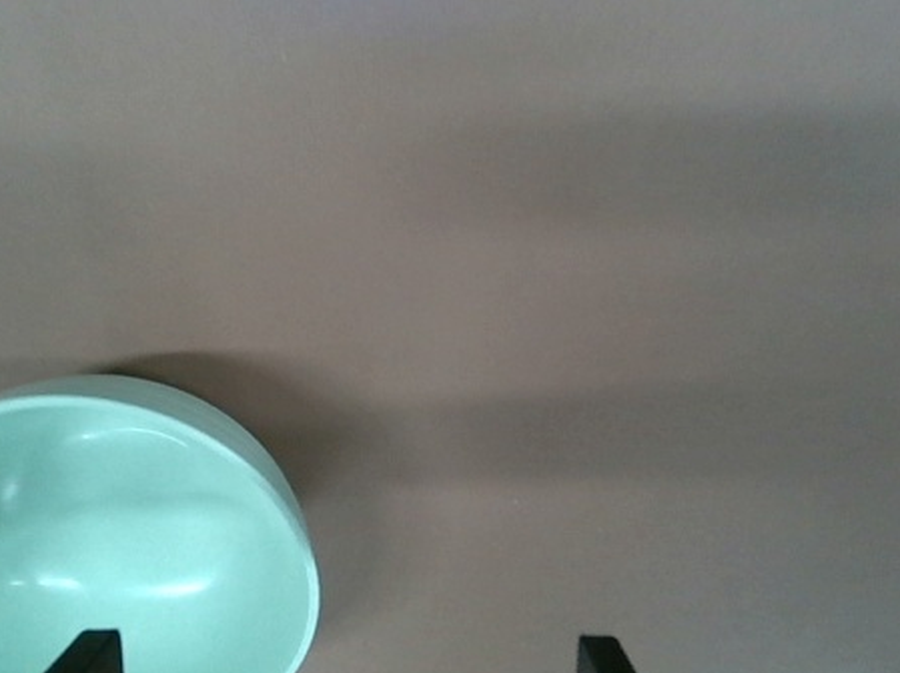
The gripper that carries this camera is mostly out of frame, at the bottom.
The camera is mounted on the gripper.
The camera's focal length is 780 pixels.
the green bowl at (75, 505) lateral position vs fingertips - Left: 10.8 cm.
remaining gripper advance to the green bowl - 11.5 cm.
